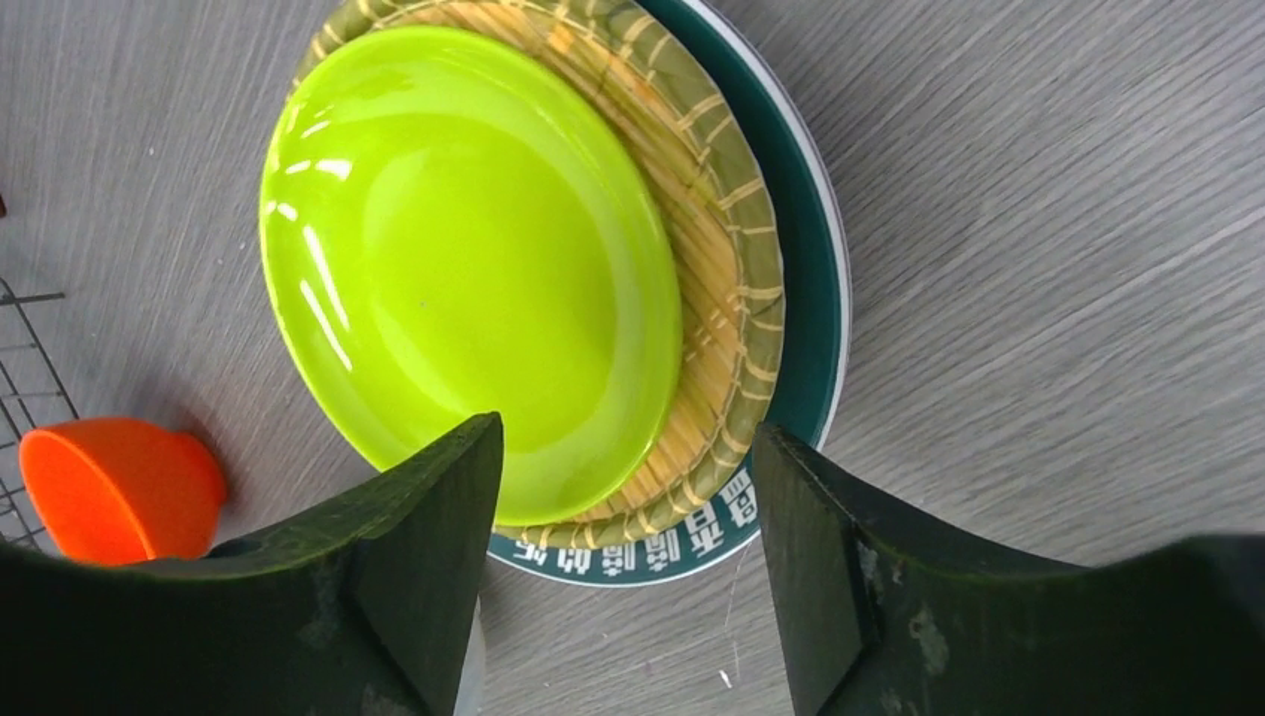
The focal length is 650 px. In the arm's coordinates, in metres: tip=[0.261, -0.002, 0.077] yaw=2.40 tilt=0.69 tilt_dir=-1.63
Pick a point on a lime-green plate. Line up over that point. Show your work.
Lime-green plate: at (472, 275)
Going straight down, the gripper lands at: (682, 383)
Error right in the picture ≈ -0.071 m
Error up in the picture ≈ 0.023 m
Picture right, in the arm's axes = (cos(yaw), sin(yaw)) = (cos(2.40), sin(2.40)) = (-0.737, 0.675)
Picture up, in the arm's axes = (-sin(yaw), cos(yaw)) = (-0.675, -0.737)
Move = error right * picture right + error up * picture up = -0.071 * (-0.737, 0.675) + 0.023 * (-0.675, -0.737) = (0.037, -0.065) m
New position = tip + move = (0.261, -0.002) + (0.037, -0.065) = (0.298, -0.067) m
Distance to move = sqrt(0.037^2 + (-0.065)^2) = 0.075 m
Lined up before the move (within 0.02 m)? 0.075 >= 0.02, so no
